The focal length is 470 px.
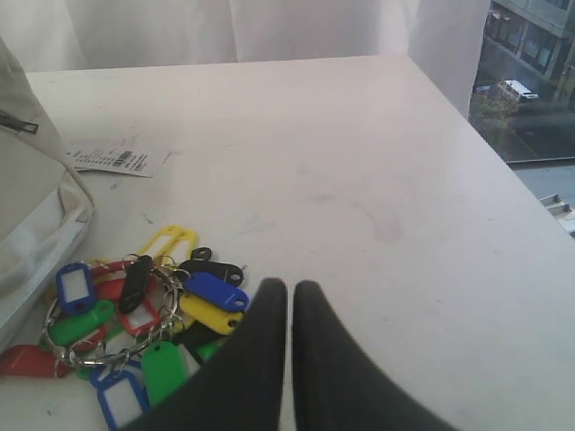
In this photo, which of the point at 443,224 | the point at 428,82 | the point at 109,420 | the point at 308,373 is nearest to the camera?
the point at 308,373

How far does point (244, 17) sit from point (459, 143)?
402 millimetres

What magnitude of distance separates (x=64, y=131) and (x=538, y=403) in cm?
53.3

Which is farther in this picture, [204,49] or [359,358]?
[204,49]

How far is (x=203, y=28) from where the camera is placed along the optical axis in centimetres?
72.2

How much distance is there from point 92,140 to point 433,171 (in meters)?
0.376

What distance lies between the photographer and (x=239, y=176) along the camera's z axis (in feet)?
1.539

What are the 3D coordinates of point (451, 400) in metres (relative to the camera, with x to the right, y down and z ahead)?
(0.096, 0.108, 0.281)

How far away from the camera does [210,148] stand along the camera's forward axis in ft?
1.683

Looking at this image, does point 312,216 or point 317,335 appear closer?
point 317,335

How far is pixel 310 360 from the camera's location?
8.3cm

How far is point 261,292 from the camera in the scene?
4.18 inches

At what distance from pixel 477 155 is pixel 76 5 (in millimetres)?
603

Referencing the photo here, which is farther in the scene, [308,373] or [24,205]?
[24,205]

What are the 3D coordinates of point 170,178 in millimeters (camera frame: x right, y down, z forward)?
(-118, -37, 469)

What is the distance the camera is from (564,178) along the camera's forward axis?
1715 mm

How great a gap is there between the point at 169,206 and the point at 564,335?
327 mm

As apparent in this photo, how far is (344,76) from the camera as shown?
2.178 ft

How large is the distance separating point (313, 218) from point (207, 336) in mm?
150

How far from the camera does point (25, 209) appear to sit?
0.336 m

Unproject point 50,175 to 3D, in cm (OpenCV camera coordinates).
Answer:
(-18.5, -3.1, 36.7)

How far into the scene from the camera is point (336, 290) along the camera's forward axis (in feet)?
1.144

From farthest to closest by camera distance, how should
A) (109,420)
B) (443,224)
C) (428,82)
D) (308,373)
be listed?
(428,82), (443,224), (109,420), (308,373)
